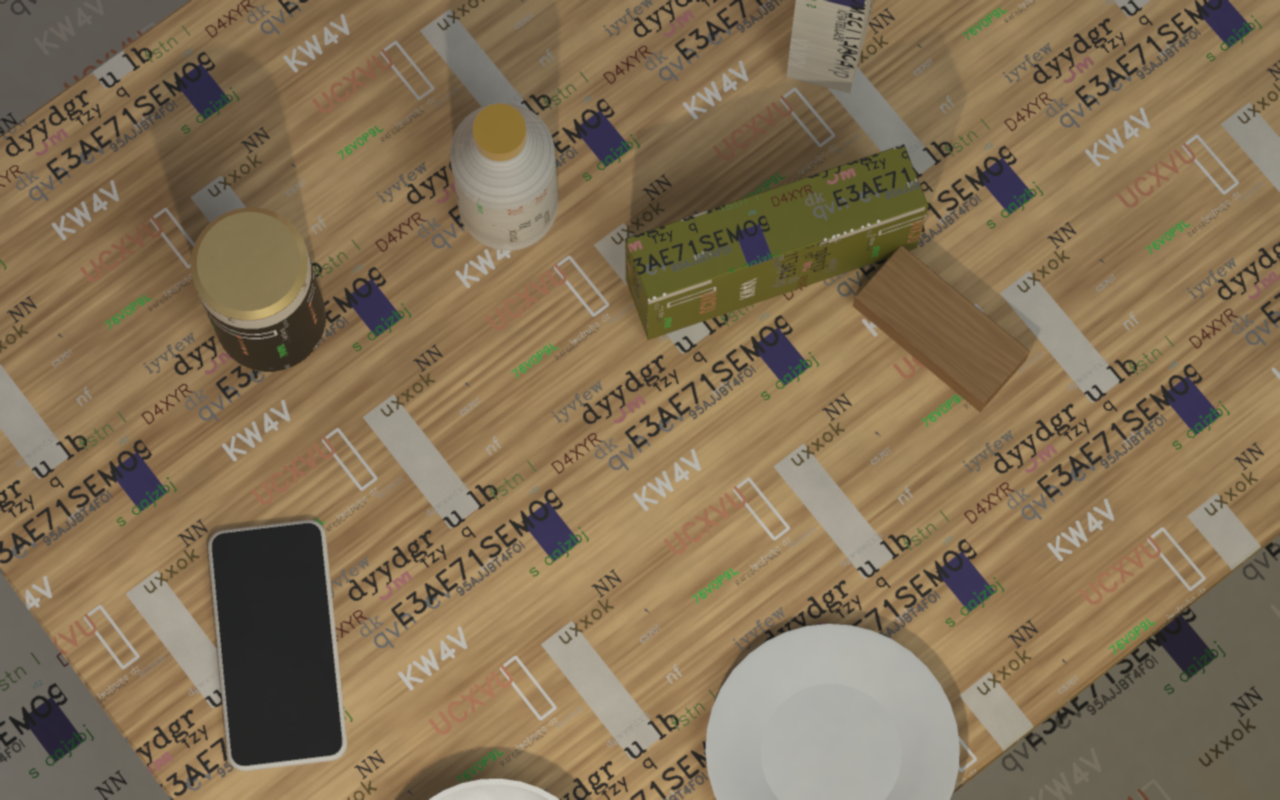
| the can seen at (259, 289) observed depth | 1.92m |
| the bottle seen at (505, 176) distance from lens | 1.94m |
| range to point (1006, 178) | 2.06m |
| measured depth of point (842, 70) | 2.04m |
| the phone seen at (277, 645) depth from viewpoint | 1.98m |
| camera range to the block seen at (940, 328) | 2.01m |
